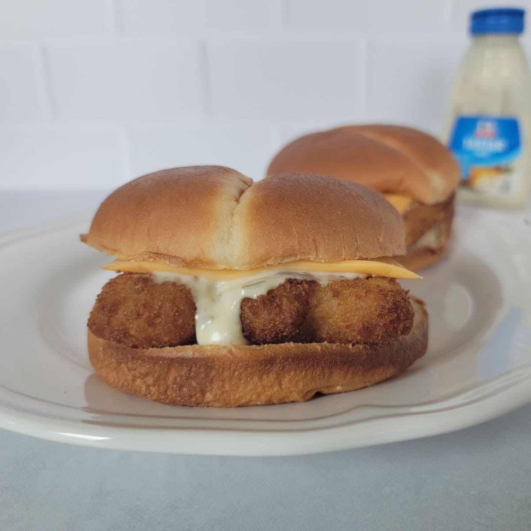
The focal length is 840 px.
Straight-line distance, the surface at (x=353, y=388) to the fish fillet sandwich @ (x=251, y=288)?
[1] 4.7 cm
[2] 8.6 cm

1

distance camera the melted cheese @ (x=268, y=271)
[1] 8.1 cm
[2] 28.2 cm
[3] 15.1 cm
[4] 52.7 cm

2

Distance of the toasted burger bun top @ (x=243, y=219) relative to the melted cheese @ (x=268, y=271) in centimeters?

2.0 cm.

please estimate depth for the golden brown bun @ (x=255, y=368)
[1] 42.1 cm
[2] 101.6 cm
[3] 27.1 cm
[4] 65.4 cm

3

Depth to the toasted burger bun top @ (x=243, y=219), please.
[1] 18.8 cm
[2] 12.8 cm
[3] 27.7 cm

3

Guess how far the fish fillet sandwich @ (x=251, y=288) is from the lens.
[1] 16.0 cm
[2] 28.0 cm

2

